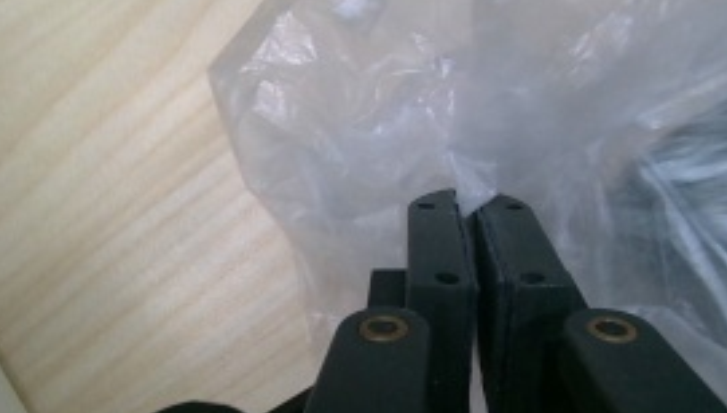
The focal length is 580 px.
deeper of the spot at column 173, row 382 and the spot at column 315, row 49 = The spot at column 315, row 49.
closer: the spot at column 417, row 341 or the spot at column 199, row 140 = The spot at column 417, row 341.
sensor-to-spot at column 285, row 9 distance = 16cm.
